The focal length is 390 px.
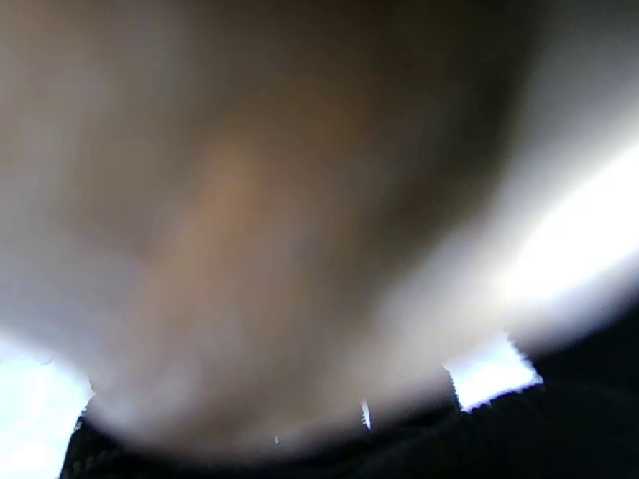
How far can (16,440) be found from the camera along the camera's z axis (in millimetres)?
227

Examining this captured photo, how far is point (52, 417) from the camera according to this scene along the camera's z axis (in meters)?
0.229

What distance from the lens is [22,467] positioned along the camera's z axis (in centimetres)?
22.6

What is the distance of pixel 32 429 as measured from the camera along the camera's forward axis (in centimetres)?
22.8
